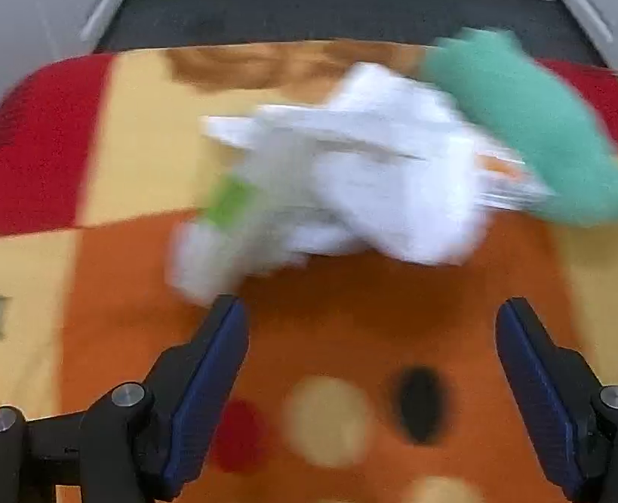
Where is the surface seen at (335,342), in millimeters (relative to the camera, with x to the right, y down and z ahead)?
(11, 39, 198)

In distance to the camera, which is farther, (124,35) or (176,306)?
(124,35)

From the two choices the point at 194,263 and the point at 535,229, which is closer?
the point at 194,263

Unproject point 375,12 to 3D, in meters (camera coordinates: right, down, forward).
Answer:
(0.176, -0.671, 1.178)

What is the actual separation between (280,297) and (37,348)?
0.126 metres

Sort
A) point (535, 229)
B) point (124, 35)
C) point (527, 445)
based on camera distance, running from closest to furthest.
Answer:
point (527, 445) → point (535, 229) → point (124, 35)

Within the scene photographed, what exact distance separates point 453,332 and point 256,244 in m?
0.094

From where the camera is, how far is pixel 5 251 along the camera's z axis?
225 millimetres

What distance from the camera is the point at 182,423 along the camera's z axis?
0.260 feet

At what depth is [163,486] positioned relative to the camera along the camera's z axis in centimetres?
6.9

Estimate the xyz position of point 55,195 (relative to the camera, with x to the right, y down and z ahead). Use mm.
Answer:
(-150, -28, 243)

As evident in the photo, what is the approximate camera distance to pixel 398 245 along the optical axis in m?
0.169

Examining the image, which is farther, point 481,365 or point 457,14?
point 457,14

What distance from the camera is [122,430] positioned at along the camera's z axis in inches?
2.88

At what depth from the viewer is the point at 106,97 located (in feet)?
0.923

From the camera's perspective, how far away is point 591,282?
8.05 inches

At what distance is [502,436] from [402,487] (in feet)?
0.154

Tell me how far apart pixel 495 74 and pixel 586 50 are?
4.118ft

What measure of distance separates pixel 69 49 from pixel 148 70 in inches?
33.55

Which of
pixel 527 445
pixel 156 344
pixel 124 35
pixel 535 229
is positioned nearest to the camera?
pixel 527 445

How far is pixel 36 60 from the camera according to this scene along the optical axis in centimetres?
78.0

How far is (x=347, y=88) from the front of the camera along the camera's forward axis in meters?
0.265

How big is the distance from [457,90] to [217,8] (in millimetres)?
1221
